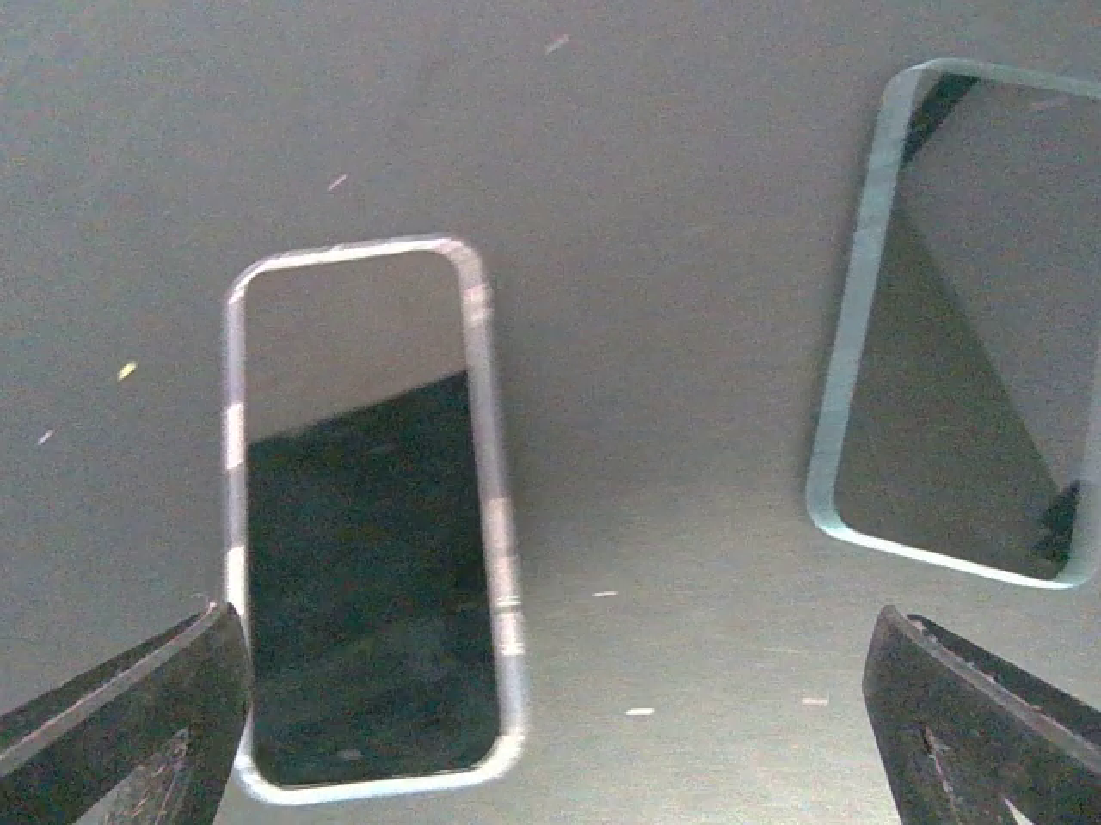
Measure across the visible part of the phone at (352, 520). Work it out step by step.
Real size ≈ 8.2 cm
Endpoints: (227, 528), (509, 512)
Apparent size = √((509 − 227)² + (528 − 512)²) = 282 px
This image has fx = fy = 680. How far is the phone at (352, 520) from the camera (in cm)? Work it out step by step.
Depth = focal length × real size / apparent size = 680 × 8.2 / 282 = 19.8 cm
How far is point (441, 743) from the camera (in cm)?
18.0
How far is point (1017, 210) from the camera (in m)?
0.193
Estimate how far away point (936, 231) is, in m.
0.194
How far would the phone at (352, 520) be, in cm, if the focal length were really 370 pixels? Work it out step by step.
Depth = focal length × real size / apparent size = 370 × 8.2 / 282 = 10.8 cm
